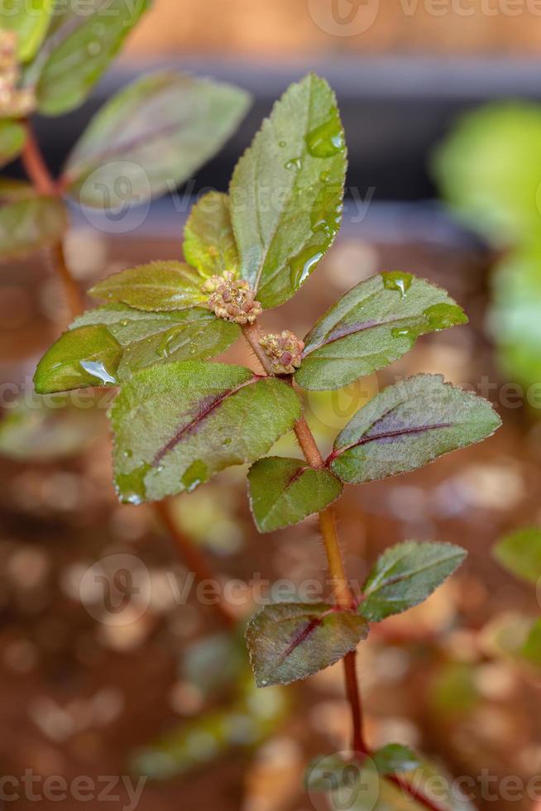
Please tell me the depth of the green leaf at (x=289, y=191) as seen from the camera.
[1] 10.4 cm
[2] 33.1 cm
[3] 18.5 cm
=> [3]
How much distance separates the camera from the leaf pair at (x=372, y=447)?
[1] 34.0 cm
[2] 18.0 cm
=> [2]
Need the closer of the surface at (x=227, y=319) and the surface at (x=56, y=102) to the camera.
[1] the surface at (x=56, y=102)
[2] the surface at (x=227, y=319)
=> [2]
